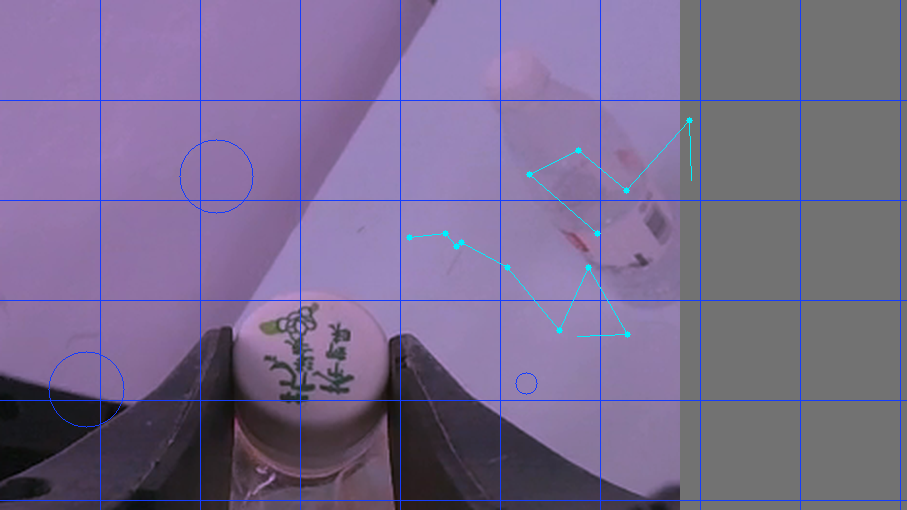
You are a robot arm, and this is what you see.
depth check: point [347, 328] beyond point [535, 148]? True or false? False.
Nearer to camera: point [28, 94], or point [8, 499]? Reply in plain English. It looks like point [8, 499] is nearer.
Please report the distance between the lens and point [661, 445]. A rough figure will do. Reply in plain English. Roughly 47 centimetres.
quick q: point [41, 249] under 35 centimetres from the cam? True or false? False.
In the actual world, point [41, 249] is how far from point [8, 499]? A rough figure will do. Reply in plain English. I'd say 73 centimetres.
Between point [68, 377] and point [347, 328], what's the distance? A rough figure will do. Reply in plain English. That's roughly 72 centimetres.
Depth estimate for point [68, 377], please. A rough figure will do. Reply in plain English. The depth is 79 centimetres.
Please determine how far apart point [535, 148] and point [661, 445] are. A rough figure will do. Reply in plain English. 20 centimetres or so.
